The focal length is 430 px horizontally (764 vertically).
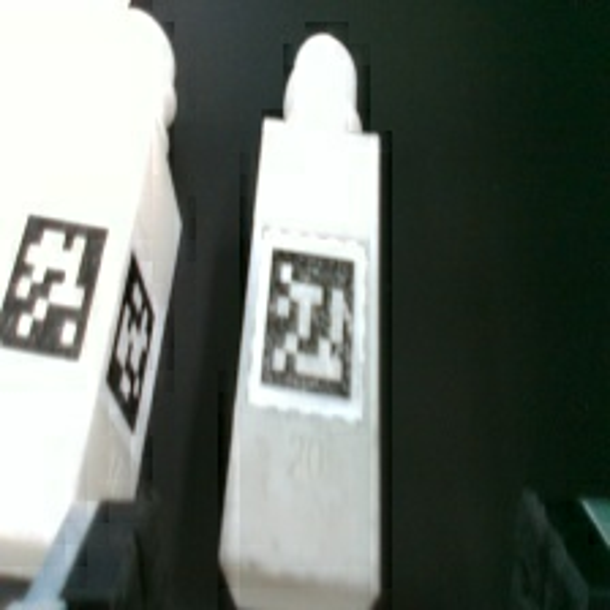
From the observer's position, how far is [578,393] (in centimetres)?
12.4

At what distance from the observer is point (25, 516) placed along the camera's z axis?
0.076 m

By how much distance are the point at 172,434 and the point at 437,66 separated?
11.7 centimetres

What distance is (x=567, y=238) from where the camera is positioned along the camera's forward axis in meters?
0.139

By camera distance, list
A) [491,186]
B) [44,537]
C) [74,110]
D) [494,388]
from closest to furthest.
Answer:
[44,537] → [74,110] → [494,388] → [491,186]

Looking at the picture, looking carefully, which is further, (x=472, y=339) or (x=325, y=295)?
(x=472, y=339)

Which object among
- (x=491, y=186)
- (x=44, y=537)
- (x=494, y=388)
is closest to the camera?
(x=44, y=537)

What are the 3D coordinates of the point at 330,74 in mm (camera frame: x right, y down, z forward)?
(6, -35, 120)

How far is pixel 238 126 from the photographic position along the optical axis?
0.482 ft

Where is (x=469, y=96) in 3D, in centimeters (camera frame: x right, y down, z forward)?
(5.8, -4.1, 15.5)

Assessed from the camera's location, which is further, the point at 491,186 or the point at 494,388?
the point at 491,186

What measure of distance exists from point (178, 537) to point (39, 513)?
0.038m

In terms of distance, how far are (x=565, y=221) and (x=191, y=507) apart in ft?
0.412

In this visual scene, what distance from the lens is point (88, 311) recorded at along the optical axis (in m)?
0.087

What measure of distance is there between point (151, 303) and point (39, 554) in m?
0.040

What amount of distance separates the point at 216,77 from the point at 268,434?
9.7cm

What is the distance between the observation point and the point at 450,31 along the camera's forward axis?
0.164m

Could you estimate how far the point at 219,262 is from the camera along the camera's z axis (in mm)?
132

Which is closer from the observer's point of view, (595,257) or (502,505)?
(502,505)

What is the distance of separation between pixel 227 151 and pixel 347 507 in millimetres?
90

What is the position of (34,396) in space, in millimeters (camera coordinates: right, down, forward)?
(-52, 10, 81)

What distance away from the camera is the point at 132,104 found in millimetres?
104

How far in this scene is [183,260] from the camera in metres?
0.132
